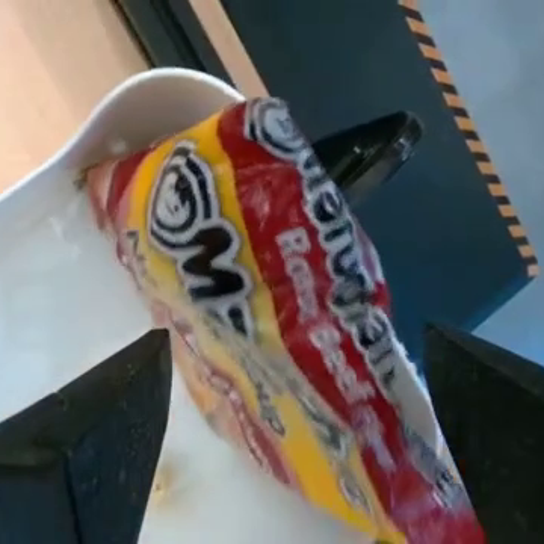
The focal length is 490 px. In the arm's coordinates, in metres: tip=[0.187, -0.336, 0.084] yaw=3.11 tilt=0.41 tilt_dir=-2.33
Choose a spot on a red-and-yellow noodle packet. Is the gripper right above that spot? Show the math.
Red-and-yellow noodle packet: at (284, 302)
Where the gripper would land: (294, 355)
Gap right in the image ≈ -0.007 m
Gap up in the image ≈ 0.014 m
Image right, in the arm's axes = (cos(yaw), sin(yaw)) = (cos(3.11), sin(3.11)) = (-1.000, 0.032)
Image up, in the arm's axes = (-sin(yaw), cos(yaw)) = (-0.032, -1.000)
Move = gap right · image right + gap up · image up = -0.007 · (-1.000, 0.032) + 0.014 · (-0.032, -1.000) = (0.007, -0.014) m
Goal = tip + move = (0.187, -0.336) + (0.007, -0.014) = (0.194, -0.350) m
Length of the move = √(0.007² + (-0.014)²) = 0.016 m
Lined up (within 0.02 m)? 0.016 < 0.02, so yes
